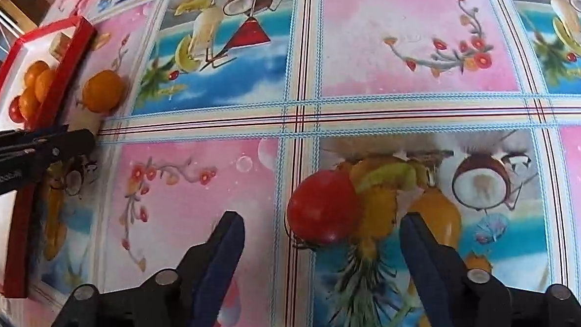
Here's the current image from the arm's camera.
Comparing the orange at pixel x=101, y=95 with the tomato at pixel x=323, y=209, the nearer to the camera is the tomato.
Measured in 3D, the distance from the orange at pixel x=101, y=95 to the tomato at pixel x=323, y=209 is 18.5 cm.
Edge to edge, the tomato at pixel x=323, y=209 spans 3.3 cm.
